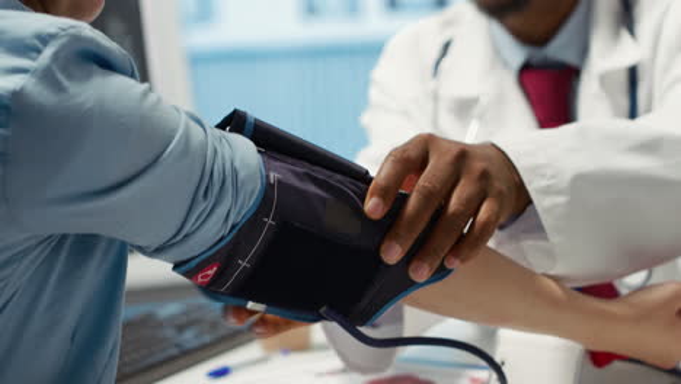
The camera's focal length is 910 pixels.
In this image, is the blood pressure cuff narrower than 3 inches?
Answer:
no
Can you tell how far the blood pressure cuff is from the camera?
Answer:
24.7 inches
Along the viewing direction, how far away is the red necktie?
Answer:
37.9 inches
